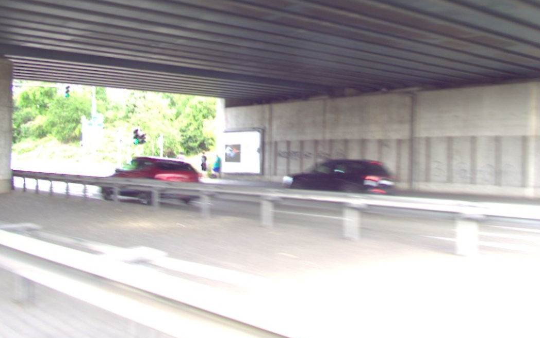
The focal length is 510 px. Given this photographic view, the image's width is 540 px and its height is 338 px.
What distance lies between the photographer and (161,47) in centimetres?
1765

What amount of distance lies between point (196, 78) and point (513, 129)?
46.9 feet

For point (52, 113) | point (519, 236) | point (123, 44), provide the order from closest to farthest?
point (519, 236) < point (123, 44) < point (52, 113)

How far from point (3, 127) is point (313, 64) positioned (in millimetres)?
11512

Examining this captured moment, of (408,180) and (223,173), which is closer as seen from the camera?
(223,173)

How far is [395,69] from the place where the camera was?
66.7ft

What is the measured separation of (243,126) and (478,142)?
15.3 metres

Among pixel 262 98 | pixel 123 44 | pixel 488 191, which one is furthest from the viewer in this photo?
pixel 262 98

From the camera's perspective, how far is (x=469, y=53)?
1800cm

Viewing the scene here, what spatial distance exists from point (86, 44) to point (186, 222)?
982 centimetres

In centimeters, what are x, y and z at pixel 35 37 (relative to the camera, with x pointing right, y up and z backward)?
(-760, 414, -1670)

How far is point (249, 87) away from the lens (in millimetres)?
27889

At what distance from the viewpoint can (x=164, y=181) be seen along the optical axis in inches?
511

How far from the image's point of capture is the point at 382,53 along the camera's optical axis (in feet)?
57.1

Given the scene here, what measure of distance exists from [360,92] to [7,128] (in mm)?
17046

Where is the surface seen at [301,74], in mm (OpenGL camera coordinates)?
(1420, 4048, -22452)

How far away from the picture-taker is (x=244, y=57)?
18794 mm

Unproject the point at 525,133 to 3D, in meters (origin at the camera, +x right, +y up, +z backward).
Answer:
(10.07, 1.37, -20.01)

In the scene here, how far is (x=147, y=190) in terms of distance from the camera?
539 inches

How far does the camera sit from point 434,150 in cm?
2283

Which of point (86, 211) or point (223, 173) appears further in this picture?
point (223, 173)

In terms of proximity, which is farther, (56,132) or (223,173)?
(56,132)

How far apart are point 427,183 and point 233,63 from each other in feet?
33.1
